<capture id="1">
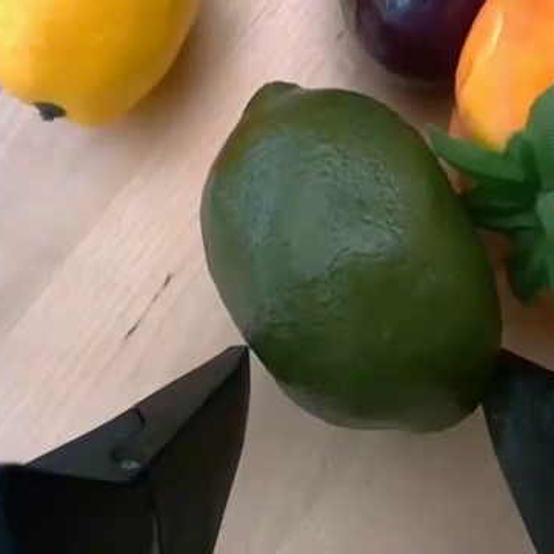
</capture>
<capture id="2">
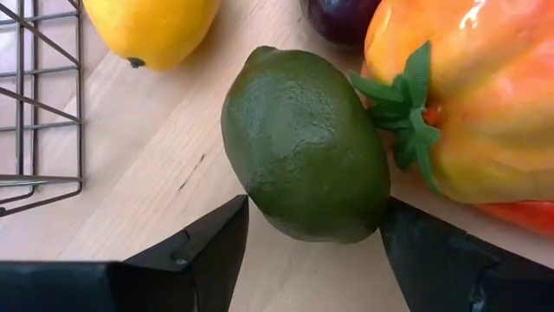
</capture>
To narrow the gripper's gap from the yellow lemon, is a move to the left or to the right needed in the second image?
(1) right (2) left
2
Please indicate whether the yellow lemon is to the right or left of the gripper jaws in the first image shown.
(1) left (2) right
1
